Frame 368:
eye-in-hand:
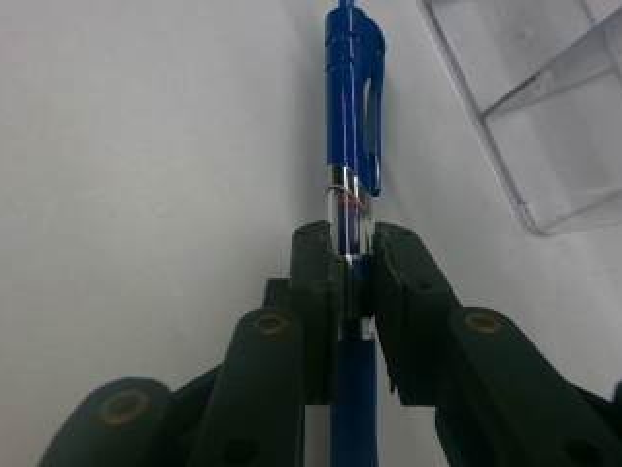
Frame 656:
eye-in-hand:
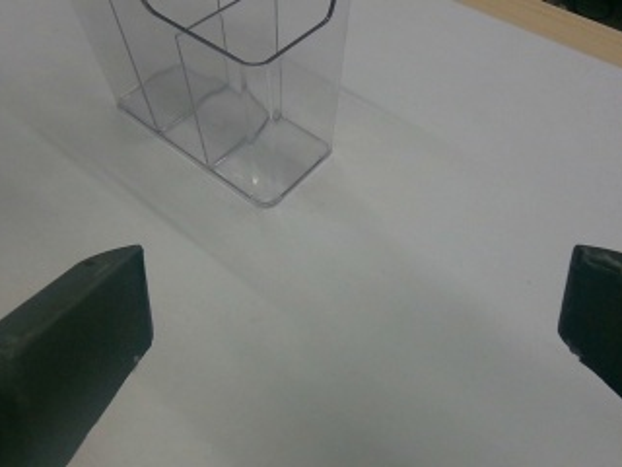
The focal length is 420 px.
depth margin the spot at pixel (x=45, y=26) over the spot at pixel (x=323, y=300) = 0.10 m
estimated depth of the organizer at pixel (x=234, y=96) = 0.16 m
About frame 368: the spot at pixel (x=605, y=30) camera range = 0.14 m
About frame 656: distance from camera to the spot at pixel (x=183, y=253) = 0.20 m
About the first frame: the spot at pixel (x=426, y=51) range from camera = 0.13 m
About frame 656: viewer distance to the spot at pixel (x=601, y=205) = 0.23 m
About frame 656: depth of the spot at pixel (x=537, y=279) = 0.20 m
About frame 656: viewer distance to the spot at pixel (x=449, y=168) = 0.24 m
